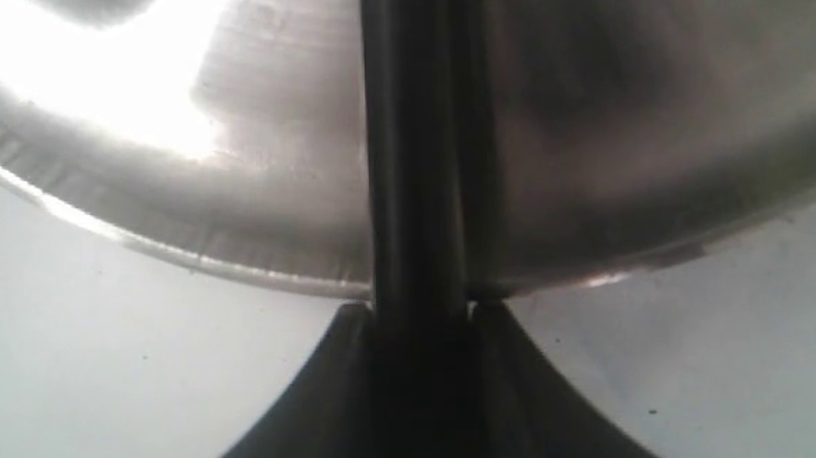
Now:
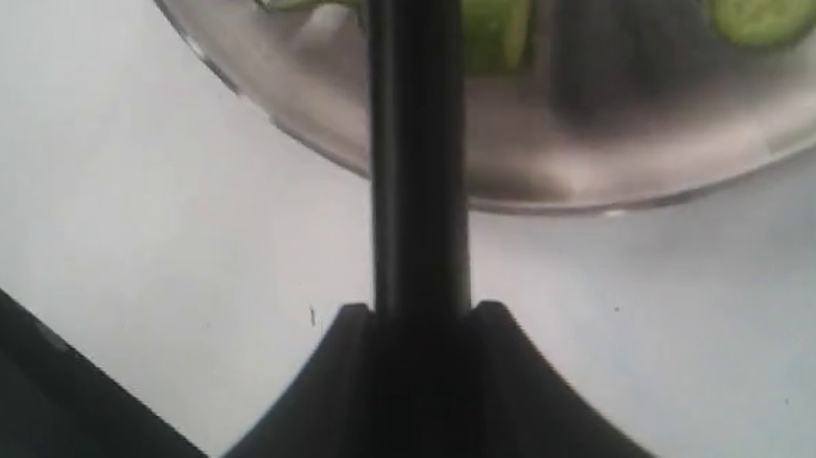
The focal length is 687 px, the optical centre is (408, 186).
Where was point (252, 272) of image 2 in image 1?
[111, 422]
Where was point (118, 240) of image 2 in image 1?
out of view
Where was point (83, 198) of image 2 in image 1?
out of view
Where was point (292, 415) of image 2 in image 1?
on the gripper
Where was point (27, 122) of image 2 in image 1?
out of view
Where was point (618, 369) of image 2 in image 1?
out of view
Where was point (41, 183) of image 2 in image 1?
out of view
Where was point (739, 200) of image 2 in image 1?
out of view
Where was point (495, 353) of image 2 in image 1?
on the gripper
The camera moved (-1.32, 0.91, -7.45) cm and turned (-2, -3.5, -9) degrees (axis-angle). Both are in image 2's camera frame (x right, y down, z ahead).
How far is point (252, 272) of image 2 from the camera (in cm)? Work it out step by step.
Same point in image 1: (111, 422)
Lens distortion: small
With the camera's turn undone = (111, 422) rotated by (2, 3.5, 9) degrees = (132, 346)
Parallax in x = 132 - 252 = -120 px
Pixels from centre = 132 - 408 = -276 px
Depth = (focal length * move right - pixels from centre * move ahead) / parallax = (687 * (-1.32) - (-276) * (-7.45)) / (-120) = (-906.84 - 2056.2) / (-120) = -2963.04 / (-120) = 24.7 cm
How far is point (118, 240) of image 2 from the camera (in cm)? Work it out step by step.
Same point in image 1: out of view, so can't triangulate
Estimated depth: about 26.8 cm
